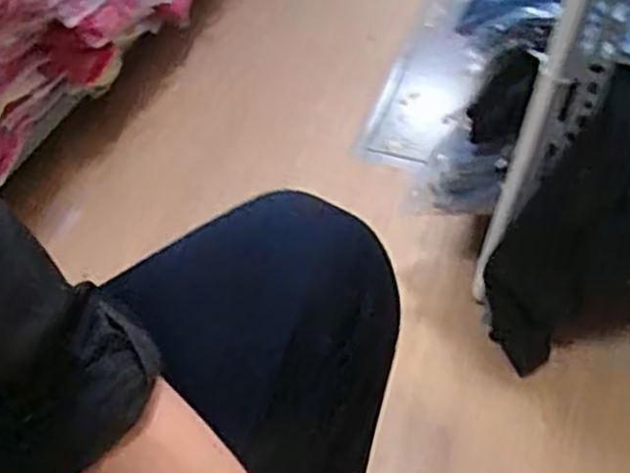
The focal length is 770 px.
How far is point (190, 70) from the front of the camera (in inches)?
60.03

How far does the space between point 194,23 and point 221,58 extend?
174 millimetres

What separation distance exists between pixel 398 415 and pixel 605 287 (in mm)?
262

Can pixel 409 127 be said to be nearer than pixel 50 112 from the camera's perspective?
No

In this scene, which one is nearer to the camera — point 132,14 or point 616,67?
point 616,67

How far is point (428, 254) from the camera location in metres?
0.98

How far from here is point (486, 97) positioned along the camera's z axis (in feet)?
2.64

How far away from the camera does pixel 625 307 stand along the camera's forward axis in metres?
0.86

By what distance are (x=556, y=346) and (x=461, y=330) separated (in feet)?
0.39

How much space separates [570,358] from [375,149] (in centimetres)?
45.5

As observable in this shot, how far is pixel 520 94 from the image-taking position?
2.509ft

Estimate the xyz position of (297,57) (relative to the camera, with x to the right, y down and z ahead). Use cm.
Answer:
(-3.5, -33.3, 144.9)

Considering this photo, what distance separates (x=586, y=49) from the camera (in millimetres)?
708

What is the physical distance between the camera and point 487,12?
32.13 inches

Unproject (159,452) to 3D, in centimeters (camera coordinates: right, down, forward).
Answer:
(-6.2, 8.6, 30.2)

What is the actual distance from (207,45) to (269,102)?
0.574 feet

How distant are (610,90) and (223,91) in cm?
94.0

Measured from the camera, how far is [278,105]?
4.916ft

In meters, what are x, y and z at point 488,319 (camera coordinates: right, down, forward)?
(0.214, 0.104, 0.964)

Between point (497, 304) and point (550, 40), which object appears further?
point (497, 304)

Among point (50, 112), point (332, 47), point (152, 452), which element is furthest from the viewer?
point (332, 47)

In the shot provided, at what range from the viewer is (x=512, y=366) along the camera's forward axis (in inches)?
37.97

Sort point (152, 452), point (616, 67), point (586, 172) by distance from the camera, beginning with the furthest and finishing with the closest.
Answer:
1. point (586, 172)
2. point (616, 67)
3. point (152, 452)
